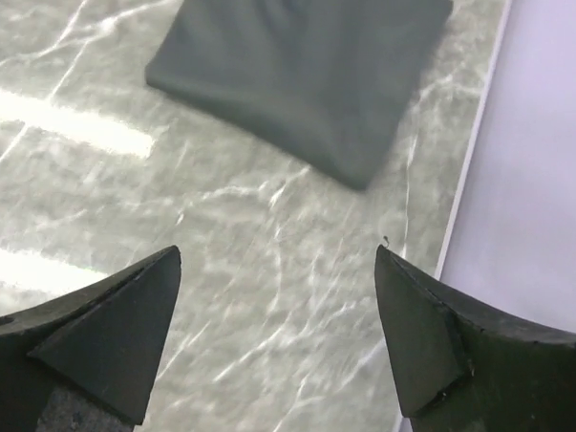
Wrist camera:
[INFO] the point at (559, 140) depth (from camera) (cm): 31
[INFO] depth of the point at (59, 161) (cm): 33
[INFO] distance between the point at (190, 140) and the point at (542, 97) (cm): 32
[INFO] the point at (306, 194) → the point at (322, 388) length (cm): 19
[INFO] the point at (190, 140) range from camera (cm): 35
